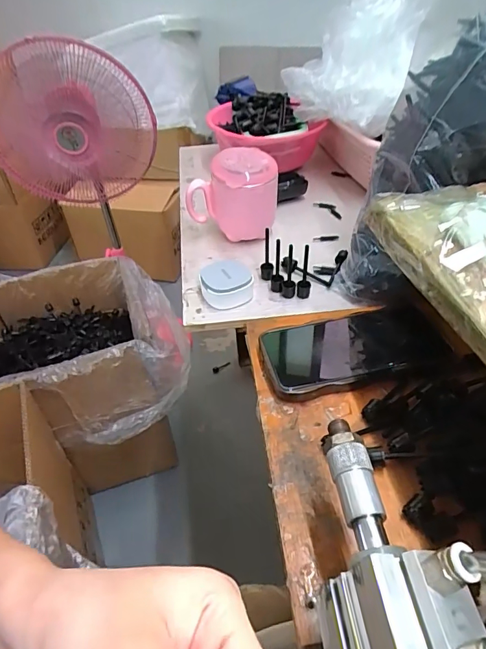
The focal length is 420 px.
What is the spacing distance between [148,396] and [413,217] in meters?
0.70

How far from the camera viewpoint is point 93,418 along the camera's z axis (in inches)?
31.95

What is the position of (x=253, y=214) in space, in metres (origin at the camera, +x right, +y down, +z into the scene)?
(0.013, -0.134, 0.520)

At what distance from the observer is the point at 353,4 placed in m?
0.55

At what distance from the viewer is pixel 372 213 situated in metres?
0.32

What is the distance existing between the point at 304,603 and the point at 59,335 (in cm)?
83.6

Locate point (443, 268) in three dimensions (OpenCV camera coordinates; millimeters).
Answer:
(119, -33, 252)

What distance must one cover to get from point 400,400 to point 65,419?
27.38 inches

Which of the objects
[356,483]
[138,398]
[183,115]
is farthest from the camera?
[183,115]

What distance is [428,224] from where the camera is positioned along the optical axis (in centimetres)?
27.8

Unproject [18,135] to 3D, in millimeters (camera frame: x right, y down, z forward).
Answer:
(-513, -432, 970)

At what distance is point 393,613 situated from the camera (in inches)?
6.84

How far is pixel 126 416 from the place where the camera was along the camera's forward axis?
837 millimetres

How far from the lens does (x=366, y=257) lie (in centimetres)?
43.7

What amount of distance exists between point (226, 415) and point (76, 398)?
0.51 m

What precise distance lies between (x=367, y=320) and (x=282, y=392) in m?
0.19

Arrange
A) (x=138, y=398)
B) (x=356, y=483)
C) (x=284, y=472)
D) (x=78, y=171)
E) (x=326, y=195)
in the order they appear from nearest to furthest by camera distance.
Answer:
(x=356, y=483) → (x=284, y=472) → (x=326, y=195) → (x=138, y=398) → (x=78, y=171)

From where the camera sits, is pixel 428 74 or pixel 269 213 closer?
pixel 428 74

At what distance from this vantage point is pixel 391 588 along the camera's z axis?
0.587 feet

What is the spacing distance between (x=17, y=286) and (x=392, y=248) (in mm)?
937

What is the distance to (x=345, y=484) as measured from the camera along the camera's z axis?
9.27 inches

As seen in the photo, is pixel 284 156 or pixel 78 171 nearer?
pixel 284 156
